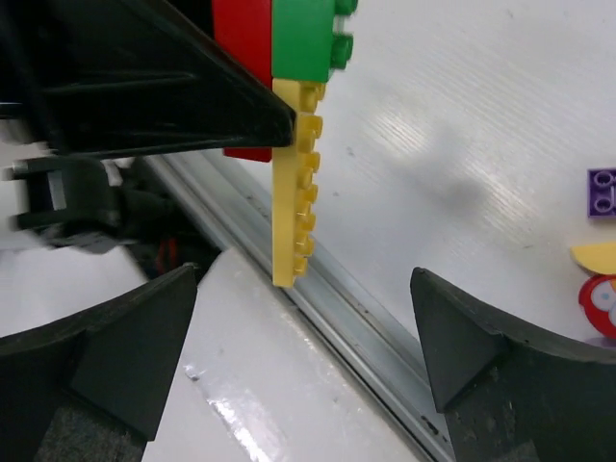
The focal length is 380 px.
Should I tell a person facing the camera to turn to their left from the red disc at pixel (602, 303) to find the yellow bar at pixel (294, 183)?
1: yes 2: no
2
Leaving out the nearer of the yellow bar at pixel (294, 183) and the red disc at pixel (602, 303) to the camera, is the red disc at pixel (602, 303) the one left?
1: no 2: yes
2
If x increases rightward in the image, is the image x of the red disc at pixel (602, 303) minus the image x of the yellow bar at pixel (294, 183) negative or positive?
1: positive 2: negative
1
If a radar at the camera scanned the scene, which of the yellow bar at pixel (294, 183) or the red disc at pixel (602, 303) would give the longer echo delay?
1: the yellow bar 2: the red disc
2
